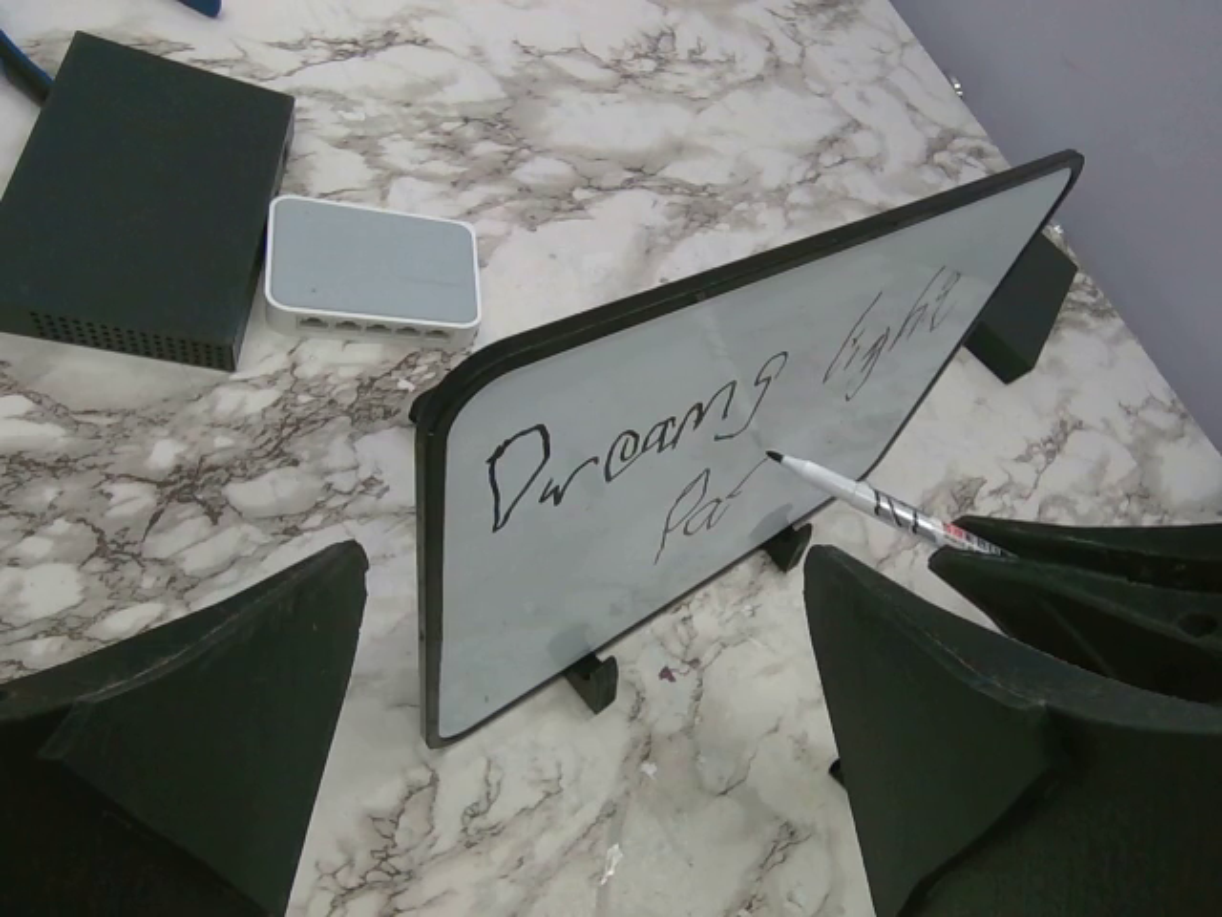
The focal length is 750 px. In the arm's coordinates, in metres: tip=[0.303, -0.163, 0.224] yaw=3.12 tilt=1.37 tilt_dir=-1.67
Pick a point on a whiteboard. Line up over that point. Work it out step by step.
Whiteboard: pixel (596, 472)
Where the gripper would land: (455, 689)
Offset right in the image: about 0.019 m
Offset up in the image: about 0.046 m
Image right, in the arm's axes = (cos(yaw), sin(yaw)) = (cos(3.12), sin(3.12)) = (-1.000, 0.022)
Image up, in the arm's axes = (-sin(yaw), cos(yaw)) = (-0.022, -1.000)
Move = offset right * image right + offset up * image up = 0.019 * (-1.000, 0.022) + 0.046 * (-0.022, -1.000) = (-0.020, -0.046) m
Target = tip + move = (0.303, -0.163) + (-0.020, -0.046) = (0.283, -0.209) m
Distance to move = sqrt((-0.020)^2 + (-0.046)^2) = 0.050 m
Lined up to begin with (within 0.02 m)? 0.050 >= 0.02, so no
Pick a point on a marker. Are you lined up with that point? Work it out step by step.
Marker: pixel (860, 495)
Where the gripper would land: (455, 689)
Offset right in the image: about 0.132 m
Offset up in the image: about 0.068 m
Image right, in the arm's axes = (cos(yaw), sin(yaw)) = (cos(3.12), sin(3.12)) = (-1.000, 0.022)
Image up, in the arm's axes = (-sin(yaw), cos(yaw)) = (-0.022, -1.000)
Move = offset right * image right + offset up * image up = 0.132 * (-1.000, 0.022) + 0.068 * (-0.022, -1.000) = (-0.133, -0.065) m
Target = tip + move = (0.303, -0.163) + (-0.133, -0.065) = (0.170, -0.228) m
Distance to move = sqrt((-0.133)^2 + (-0.065)^2) = 0.148 m
Lined up (within 0.02 m)? 0.148 >= 0.02, so no
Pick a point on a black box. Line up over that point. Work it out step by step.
Black box: pixel (146, 180)
Where the gripper would land: (455, 689)
Offset right in the image: about -0.160 m
Offset up in the image: about 0.224 m
Image right, in the arm's axes = (cos(yaw), sin(yaw)) = (cos(3.12), sin(3.12)) = (-1.000, 0.022)
Image up, in the arm's axes = (-sin(yaw), cos(yaw)) = (-0.022, -1.000)
Move = offset right * image right + offset up * image up = -0.160 * (-1.000, 0.022) + 0.224 * (-0.022, -1.000) = (0.155, -0.228) m
Target = tip + move = (0.303, -0.163) + (0.155, -0.228) = (0.458, -0.391) m
Distance to move = sqrt(0.155^2 + (-0.228)^2) = 0.276 m
Lined up to begin with (within 0.02 m)? 0.276 >= 0.02, so no
